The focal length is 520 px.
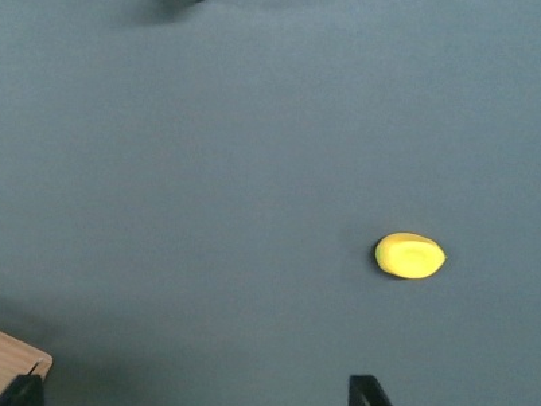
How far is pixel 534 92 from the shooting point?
2.261 feet

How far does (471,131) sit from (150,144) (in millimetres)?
411

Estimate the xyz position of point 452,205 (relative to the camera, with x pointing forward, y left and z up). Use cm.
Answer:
(70.2, -23.7, -0.3)

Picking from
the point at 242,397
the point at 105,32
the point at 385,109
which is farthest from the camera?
the point at 242,397

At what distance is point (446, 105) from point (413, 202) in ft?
0.42

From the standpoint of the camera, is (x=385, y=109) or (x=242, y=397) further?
(x=242, y=397)

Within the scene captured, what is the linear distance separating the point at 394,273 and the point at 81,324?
0.41 m

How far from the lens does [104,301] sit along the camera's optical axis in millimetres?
671

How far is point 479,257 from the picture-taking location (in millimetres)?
718

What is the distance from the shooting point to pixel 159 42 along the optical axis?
626 mm

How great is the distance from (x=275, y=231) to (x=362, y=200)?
120 millimetres

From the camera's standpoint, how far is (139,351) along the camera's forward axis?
2.255 feet

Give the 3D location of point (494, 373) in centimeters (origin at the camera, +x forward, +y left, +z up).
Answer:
(74.9, -31.1, -23.8)

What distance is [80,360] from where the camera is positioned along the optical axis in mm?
681

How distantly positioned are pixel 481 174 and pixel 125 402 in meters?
0.57

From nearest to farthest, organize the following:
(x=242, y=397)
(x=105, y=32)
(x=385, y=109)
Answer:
1. (x=105, y=32)
2. (x=385, y=109)
3. (x=242, y=397)

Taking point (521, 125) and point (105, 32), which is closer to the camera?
point (105, 32)

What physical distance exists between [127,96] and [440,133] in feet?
1.31

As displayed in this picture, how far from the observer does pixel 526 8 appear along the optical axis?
0.67 m

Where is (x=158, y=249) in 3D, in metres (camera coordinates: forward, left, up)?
(0.668, 0.147, -0.061)

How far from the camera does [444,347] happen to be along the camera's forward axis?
0.73 meters

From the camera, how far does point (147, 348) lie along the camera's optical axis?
2.258 ft

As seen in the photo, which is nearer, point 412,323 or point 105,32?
point 105,32
